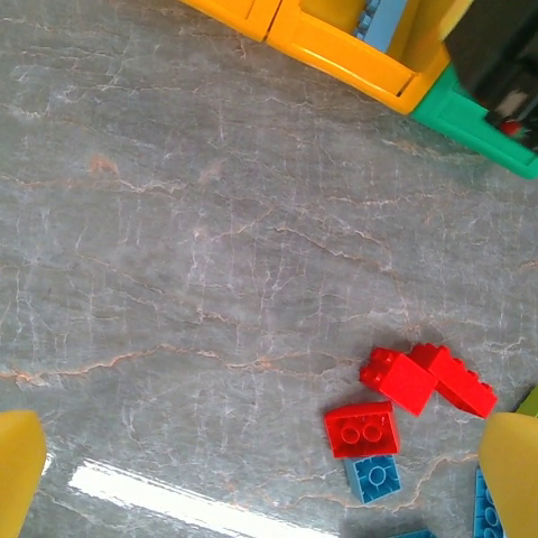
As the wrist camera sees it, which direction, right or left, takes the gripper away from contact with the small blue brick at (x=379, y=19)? Left
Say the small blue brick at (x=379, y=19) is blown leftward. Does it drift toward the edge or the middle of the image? The middle
